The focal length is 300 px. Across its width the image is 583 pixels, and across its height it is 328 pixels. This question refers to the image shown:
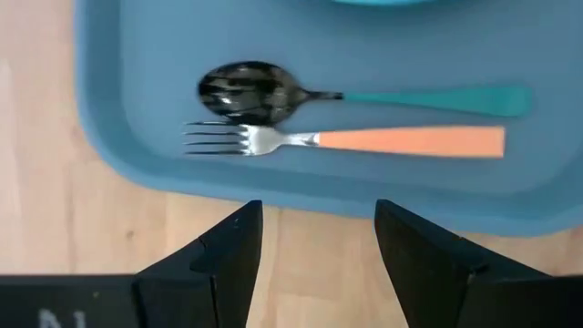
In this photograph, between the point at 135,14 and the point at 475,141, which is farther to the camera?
the point at 135,14

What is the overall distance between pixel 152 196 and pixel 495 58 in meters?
0.257

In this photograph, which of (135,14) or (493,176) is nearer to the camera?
(493,176)

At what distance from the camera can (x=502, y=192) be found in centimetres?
18.5

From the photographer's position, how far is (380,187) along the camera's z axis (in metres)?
0.196

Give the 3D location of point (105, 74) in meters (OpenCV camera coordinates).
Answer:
(-0.141, -0.069, 0.218)

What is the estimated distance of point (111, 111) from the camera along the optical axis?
223mm

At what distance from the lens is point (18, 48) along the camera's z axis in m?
0.239

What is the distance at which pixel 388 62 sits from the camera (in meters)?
0.189

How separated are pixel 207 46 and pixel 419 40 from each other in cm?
14.3

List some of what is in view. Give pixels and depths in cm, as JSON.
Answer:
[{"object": "spoon", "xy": [365, 94], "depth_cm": 19.3}, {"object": "fork", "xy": [346, 141], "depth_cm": 19.5}]

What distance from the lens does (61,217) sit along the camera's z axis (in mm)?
251

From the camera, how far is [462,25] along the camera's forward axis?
17.9 cm

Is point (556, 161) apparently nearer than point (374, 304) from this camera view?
Yes

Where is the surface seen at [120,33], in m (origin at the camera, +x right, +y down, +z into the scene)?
(-0.130, -0.100, 0.219)

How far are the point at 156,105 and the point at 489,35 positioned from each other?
0.230 m

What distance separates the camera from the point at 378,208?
0.105 m

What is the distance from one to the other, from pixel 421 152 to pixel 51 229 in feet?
1.006
